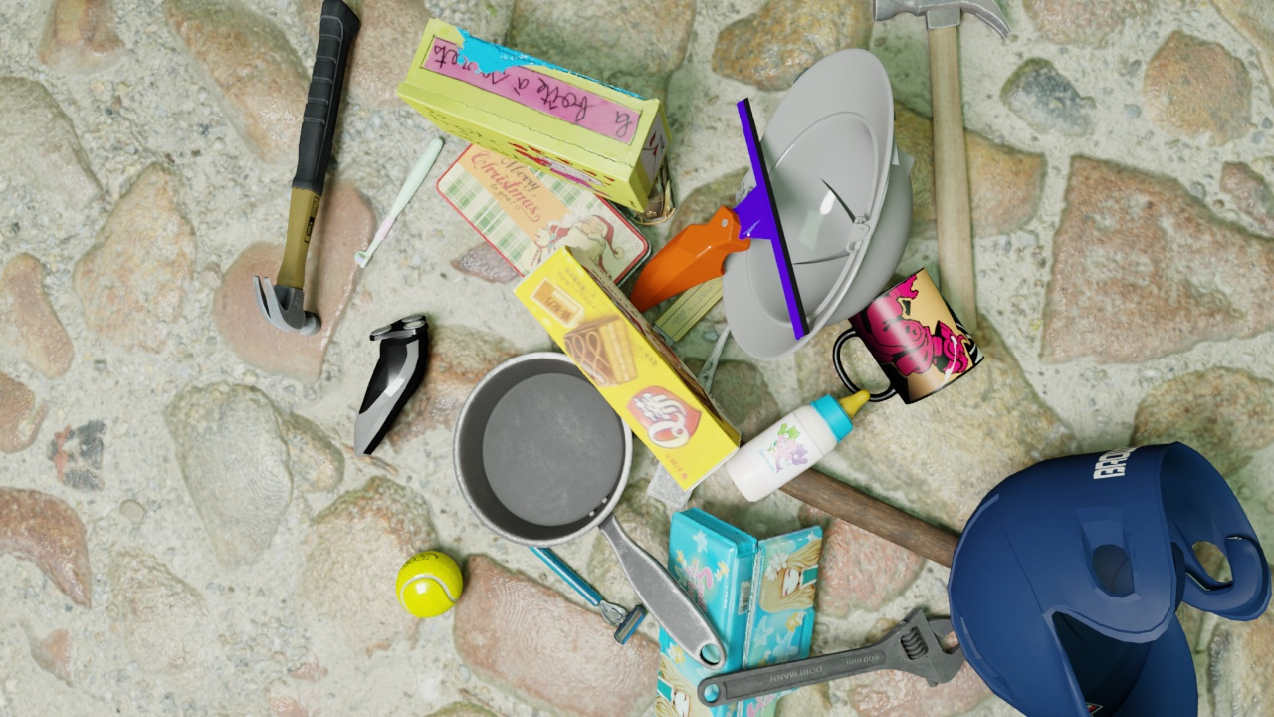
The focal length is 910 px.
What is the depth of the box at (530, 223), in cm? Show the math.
Opposite edges: (440, 176), (637, 268)
True size ≈ 21.5 cm
Apparent size = √((637 - 440)² + (268 - 176)²) = 217 px
Depth = focal length × true size / apparent size = 910 × 21.5 / 217 = 90.2 cm
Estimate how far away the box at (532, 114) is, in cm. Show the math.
Opposite edges: (413, 60), (664, 163)
True size ≈ 24.2 cm
Apparent size = √((664 - 413)² + (163 - 60)²) = 271 px
Depth = focal length × true size / apparent size = 910 × 24.2 / 271 = 81.3 cm
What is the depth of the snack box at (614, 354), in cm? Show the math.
Opposite edges: (542, 262), (718, 468)
True size ≈ 24.2 cm
Apparent size = √((718 - 542)² + (468 - 262)²) = 271 px
Depth = focal length × true size / apparent size = 910 × 24.2 / 271 = 81.3 cm
